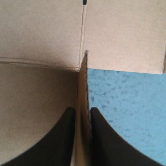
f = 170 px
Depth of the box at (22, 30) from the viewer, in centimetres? That's 15.2 centimetres.
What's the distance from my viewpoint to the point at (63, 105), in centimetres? Looks like 17.4 centimetres.
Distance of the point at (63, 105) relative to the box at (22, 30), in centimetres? I get 8.1 centimetres.
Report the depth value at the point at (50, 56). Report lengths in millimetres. 164 millimetres or so.
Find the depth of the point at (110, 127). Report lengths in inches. It's 3.7 inches away.
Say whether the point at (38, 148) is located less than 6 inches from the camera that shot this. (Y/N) Y.
